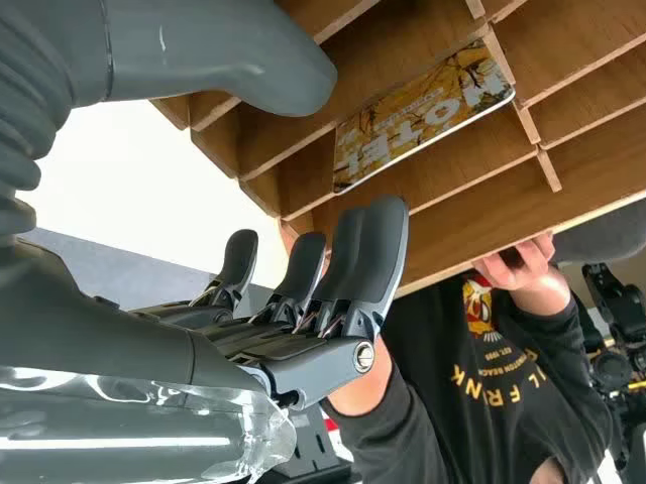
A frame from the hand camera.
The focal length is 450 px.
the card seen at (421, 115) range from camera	10.2 centimeters
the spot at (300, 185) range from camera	15.1 centimeters
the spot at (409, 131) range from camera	10.0 centimeters
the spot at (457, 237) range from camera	16.7 centimeters
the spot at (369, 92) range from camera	11.9 centimeters
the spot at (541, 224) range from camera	15.1 centimeters
